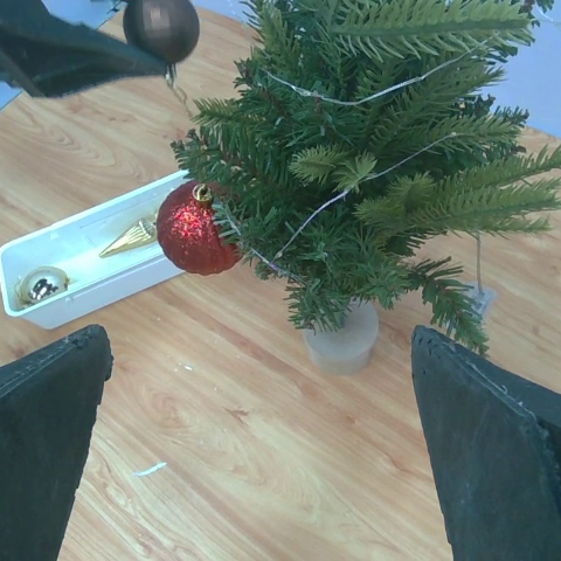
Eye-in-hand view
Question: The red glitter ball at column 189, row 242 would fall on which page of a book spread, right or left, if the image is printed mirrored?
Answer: right

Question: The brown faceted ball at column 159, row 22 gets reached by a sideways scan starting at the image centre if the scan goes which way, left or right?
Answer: left

